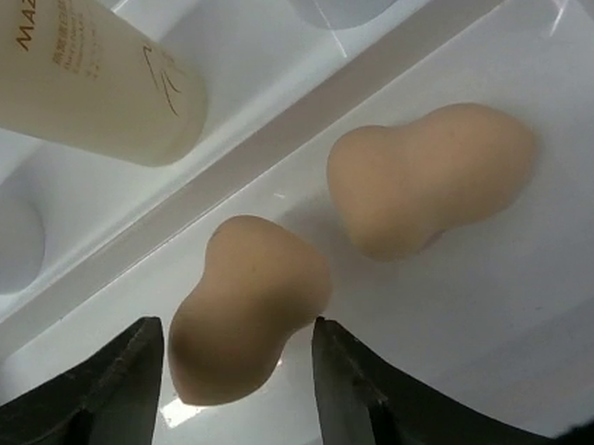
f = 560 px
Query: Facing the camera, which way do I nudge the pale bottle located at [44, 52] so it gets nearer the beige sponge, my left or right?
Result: Left
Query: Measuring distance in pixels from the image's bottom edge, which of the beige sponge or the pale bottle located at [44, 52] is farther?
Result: The pale bottle
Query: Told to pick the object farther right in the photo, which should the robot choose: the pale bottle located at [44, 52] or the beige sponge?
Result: The beige sponge
